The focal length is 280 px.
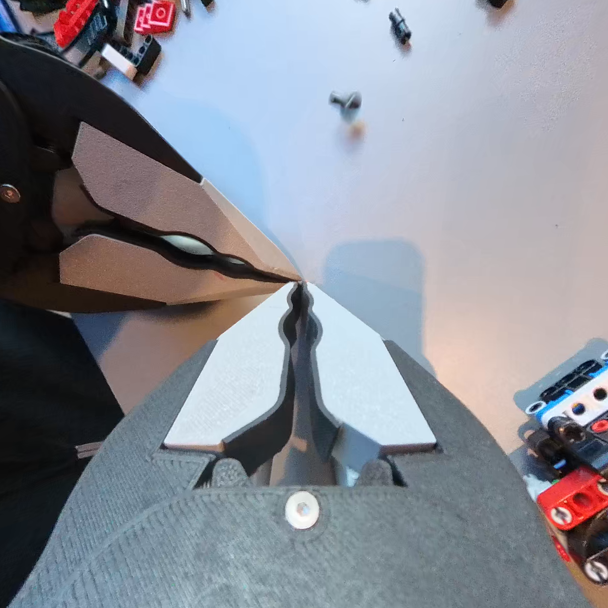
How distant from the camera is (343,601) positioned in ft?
0.13

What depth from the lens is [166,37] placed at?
0.21 meters

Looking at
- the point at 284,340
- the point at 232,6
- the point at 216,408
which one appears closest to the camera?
the point at 216,408

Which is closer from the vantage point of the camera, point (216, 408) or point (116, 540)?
point (116, 540)

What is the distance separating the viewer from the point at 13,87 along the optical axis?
0.09m

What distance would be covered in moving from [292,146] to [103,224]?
10.6cm

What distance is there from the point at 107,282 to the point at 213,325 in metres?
0.06

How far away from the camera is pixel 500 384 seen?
121mm

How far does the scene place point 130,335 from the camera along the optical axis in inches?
7.70

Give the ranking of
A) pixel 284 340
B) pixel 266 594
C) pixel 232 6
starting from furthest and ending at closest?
pixel 232 6 → pixel 284 340 → pixel 266 594

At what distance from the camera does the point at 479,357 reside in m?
0.12

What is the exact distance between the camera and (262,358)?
87 mm

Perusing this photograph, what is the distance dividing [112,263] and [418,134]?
0.500 ft

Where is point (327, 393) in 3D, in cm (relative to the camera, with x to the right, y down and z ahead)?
(0.6, 2.4, 7.6)

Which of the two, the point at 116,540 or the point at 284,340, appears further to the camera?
the point at 284,340

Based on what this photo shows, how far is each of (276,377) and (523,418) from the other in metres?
0.11

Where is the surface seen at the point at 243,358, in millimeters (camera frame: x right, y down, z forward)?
(-19, 17, 87)

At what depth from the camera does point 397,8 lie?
0.497ft

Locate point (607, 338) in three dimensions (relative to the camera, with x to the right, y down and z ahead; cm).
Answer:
(11.7, 1.4, 11.1)

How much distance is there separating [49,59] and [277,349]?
0.11 m

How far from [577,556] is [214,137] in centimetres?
25.4

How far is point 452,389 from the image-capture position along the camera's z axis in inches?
5.00

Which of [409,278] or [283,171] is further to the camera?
[283,171]
